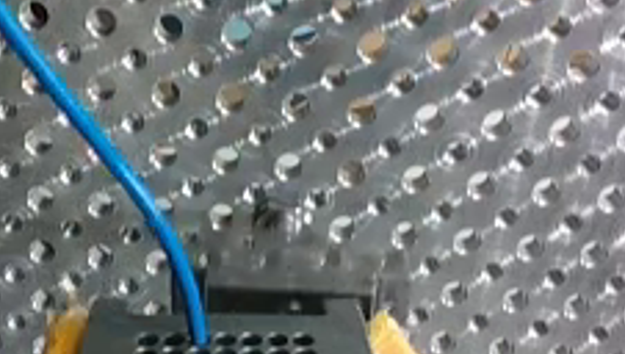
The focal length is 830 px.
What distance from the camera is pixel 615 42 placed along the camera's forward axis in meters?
0.251

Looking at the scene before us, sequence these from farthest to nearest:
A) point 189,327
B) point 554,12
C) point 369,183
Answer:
point 369,183, point 554,12, point 189,327

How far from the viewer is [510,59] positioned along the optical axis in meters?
0.254

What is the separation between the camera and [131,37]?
0.802 feet

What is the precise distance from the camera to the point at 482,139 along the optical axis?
0.861ft

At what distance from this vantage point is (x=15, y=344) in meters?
0.290

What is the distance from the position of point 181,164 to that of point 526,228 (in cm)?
11.2

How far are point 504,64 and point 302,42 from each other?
2.32 inches

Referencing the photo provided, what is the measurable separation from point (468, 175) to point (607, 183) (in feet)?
0.137

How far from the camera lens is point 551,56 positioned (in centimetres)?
25.2

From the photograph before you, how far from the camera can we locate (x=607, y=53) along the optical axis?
0.253 m

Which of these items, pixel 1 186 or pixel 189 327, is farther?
pixel 1 186

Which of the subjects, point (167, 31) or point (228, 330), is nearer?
point (228, 330)

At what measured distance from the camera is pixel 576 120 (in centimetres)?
26.1

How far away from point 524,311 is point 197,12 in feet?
0.483

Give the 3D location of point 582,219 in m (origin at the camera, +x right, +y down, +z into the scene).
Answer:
(0.084, 0.014, 0.275)

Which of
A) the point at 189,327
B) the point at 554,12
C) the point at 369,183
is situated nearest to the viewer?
the point at 189,327

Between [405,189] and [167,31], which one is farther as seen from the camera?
[405,189]

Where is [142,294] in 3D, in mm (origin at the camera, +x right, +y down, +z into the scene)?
(-59, 41, 283)

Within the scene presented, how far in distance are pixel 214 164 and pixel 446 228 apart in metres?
0.078

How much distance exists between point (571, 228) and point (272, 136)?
0.327 feet

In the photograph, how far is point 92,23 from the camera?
9.64 inches

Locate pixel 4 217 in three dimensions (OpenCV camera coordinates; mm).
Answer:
(-103, 13, 269)
